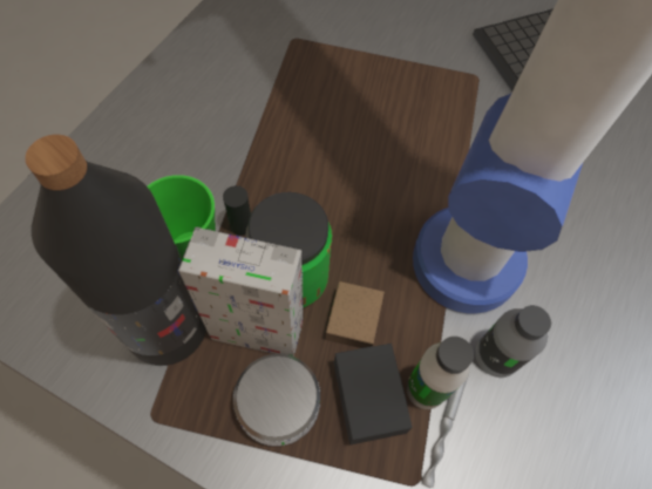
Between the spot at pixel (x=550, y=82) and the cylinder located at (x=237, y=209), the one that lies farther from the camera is the cylinder located at (x=237, y=209).
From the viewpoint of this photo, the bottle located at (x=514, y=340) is 0.52 m away.
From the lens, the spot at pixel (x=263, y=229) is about 0.53 m away.
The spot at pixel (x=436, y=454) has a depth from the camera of 0.55 m.
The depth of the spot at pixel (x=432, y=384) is 0.50 m.
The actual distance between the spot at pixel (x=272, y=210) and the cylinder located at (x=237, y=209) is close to 0.08 m.
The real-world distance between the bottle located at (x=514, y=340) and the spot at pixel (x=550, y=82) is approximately 0.26 m.
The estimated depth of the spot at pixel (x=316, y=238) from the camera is 0.53 m.
